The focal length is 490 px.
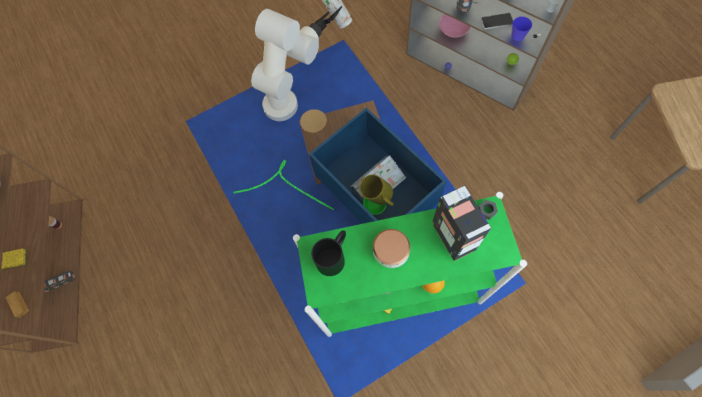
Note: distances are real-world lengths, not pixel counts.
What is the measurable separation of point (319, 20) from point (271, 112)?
1.324ft

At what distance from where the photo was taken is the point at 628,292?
2.36 m

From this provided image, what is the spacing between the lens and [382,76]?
288.7cm

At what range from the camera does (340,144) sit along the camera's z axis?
1722 mm

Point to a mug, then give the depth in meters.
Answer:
(374, 188), 1.641 meters

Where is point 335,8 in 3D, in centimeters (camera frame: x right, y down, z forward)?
(-6.0, -74.1, 190.4)

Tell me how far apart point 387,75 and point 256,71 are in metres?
1.34

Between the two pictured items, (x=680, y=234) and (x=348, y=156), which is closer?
(x=348, y=156)

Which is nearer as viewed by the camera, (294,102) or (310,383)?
(294,102)

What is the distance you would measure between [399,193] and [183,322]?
1.36 meters

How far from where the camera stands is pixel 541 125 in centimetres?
271.4

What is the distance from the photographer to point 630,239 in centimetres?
245.2

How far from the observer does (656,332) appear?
228.4cm

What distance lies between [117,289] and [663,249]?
2.75 meters

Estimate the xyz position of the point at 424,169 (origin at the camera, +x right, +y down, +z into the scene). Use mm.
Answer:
(243, -95, 1620)

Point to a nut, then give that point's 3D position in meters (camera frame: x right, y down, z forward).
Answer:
(491,206), at (0.331, 0.019, 1.152)

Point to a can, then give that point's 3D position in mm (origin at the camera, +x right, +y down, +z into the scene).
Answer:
(391, 248), at (91, 113, 1103)

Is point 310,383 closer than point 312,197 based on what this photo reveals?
No

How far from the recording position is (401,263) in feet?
3.61

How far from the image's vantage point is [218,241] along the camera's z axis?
255.9 cm
